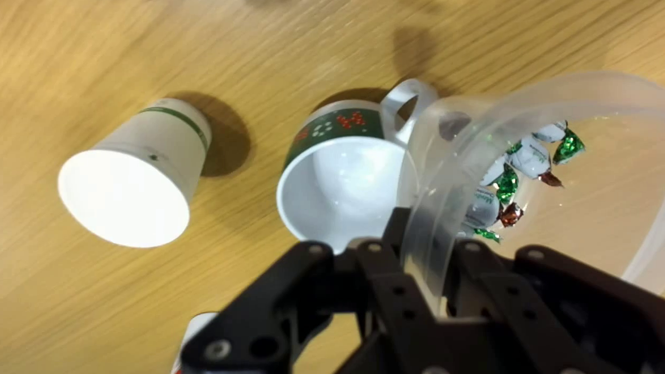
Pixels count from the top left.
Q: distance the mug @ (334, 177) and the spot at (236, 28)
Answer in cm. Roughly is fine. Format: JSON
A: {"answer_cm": 15}
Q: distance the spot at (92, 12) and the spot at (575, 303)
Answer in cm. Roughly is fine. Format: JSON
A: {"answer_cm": 36}
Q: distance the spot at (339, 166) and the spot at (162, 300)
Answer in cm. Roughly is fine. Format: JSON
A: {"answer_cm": 35}
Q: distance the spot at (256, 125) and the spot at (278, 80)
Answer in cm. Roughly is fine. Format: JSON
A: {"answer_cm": 5}
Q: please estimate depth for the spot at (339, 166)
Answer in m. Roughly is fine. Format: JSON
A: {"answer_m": 0.35}
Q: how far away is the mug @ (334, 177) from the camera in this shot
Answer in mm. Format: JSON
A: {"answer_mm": 354}
